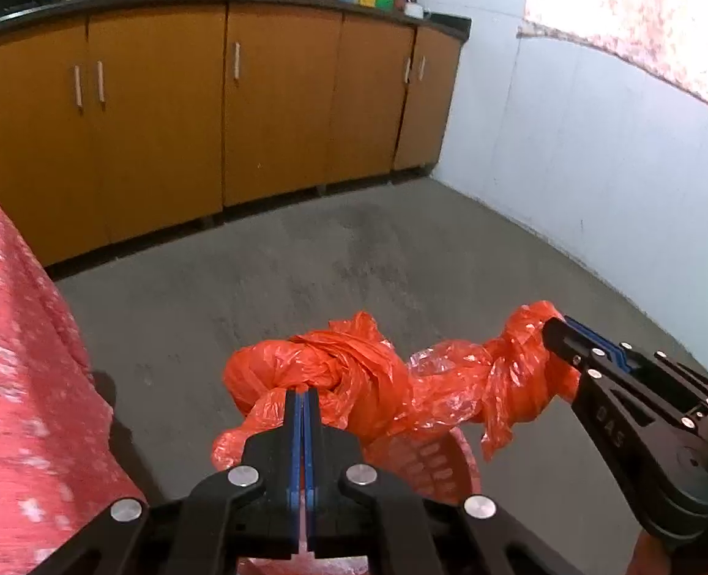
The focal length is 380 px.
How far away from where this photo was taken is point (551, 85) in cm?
128.2

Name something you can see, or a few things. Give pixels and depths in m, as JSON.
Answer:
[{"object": "red bin", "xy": [434, 459], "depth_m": 0.428}, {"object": "white wall", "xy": [581, 153], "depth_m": 1.307}, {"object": "crumpled red plastic bag", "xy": [434, 383], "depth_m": 0.209}]

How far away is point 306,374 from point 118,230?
3.437 feet

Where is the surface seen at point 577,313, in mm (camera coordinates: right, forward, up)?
(803, 1177, -81)

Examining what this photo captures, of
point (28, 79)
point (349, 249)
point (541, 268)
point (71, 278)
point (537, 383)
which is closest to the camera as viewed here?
point (537, 383)

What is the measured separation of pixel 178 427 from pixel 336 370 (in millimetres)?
631

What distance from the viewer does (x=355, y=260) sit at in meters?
1.18

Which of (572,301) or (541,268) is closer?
(572,301)

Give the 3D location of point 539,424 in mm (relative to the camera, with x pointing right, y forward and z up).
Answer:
(454, 784, -317)

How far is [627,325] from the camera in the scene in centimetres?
119.5

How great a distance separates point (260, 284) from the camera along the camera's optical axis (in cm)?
100.6

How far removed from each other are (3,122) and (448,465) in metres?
1.11

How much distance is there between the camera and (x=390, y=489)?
72mm

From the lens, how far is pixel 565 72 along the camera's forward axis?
1.21 meters

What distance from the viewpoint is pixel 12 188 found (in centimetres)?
62.4

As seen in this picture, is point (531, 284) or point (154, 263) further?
point (531, 284)

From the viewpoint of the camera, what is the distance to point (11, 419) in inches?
4.41

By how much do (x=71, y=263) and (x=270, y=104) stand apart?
2.625 ft
